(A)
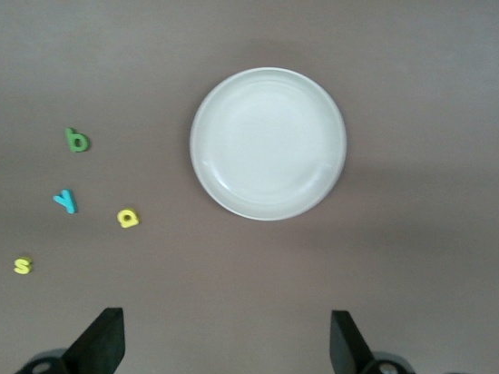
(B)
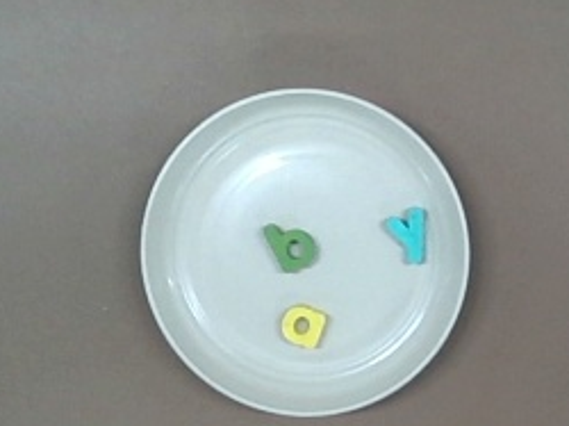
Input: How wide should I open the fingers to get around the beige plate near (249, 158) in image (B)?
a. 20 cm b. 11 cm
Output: a
